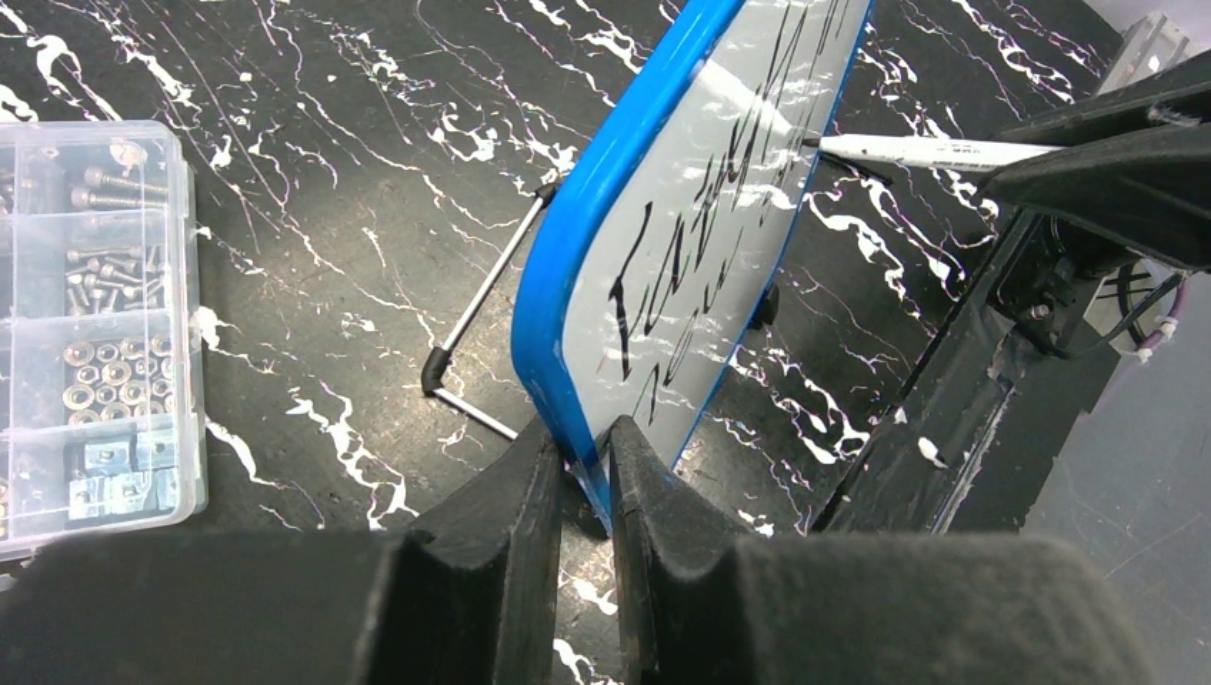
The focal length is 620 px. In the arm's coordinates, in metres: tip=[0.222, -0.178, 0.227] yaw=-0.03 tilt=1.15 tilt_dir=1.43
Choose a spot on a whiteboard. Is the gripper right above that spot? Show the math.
Whiteboard: pixel (586, 317)
Spot straight below the gripper: (584, 422)
Gap right in the image ≈ -0.015 m
Gap up in the image ≈ 0.006 m
Image right, in the arm's axes = (cos(yaw), sin(yaw)) = (cos(-0.03), sin(-0.03)) = (1.000, -0.030)
Image up, in the arm's axes = (-sin(yaw), cos(yaw)) = (0.030, 1.000)
Move = gap right × image right + gap up × image up = -0.015 × (1.000, -0.030) + 0.006 × (0.030, 1.000) = (-0.015, 0.006) m
New position = tip + move = (0.222, -0.178) + (-0.015, 0.006) = (0.207, -0.172) m
Distance to move = √((-0.015)² + 0.006²) = 0.016 m
Lined up (within 0.02 m)? 0.016 < 0.02, so yes
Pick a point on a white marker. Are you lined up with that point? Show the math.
White marker: pixel (940, 153)
Spot straight below the gripper: (584, 422)
Gap right in the image ≈ 0.133 m
Gap up in the image ≈ 0.102 m
Image right, in the arm's axes = (cos(yaw), sin(yaw)) = (cos(-0.03), sin(-0.03)) = (1.000, -0.030)
Image up, in the arm's axes = (-sin(yaw), cos(yaw)) = (0.030, 1.000)
Move = gap right × image right + gap up × image up = 0.133 × (1.000, -0.030) + 0.102 × (0.030, 1.000) = (0.136, 0.098) m
New position = tip + move = (0.222, -0.178) + (0.136, 0.098) = (0.358, -0.080) m
Distance to move = √(0.136² + 0.098²) = 0.168 m
Lined up (within 0.02 m)? 0.168 ≥ 0.02, so no
